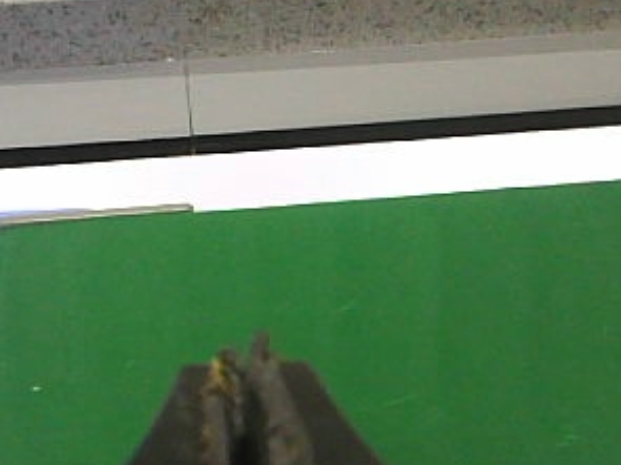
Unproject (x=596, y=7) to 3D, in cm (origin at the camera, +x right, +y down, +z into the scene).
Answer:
(14.6, -11.5, 53.7)

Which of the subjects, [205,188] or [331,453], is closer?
[331,453]

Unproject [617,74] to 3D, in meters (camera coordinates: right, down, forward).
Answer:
(0.165, -0.085, 0.569)

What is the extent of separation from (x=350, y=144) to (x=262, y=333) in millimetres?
281

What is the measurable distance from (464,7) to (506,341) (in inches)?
10.69

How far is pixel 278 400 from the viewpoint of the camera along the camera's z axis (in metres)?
0.104

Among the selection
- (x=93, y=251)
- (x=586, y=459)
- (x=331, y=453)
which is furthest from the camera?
(x=93, y=251)

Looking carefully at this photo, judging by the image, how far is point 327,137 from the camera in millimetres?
576

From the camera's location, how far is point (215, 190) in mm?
521

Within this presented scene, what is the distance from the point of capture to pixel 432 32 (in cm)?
53.8

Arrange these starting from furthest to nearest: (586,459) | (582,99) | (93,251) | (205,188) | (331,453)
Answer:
(582,99), (205,188), (93,251), (586,459), (331,453)

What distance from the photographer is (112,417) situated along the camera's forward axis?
0.281 meters

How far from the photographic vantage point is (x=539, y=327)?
1.013 ft

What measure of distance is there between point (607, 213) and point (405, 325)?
0.310 feet

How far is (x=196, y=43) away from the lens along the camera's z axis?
20.94 inches

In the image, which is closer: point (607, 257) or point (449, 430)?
point (449, 430)

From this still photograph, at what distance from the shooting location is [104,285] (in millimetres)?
337

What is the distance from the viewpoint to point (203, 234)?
0.361m

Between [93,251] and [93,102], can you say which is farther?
[93,102]

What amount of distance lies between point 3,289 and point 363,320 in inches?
4.68

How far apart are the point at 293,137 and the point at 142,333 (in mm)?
277

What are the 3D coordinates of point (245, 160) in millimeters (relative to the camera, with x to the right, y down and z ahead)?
(-35, -38, 545)
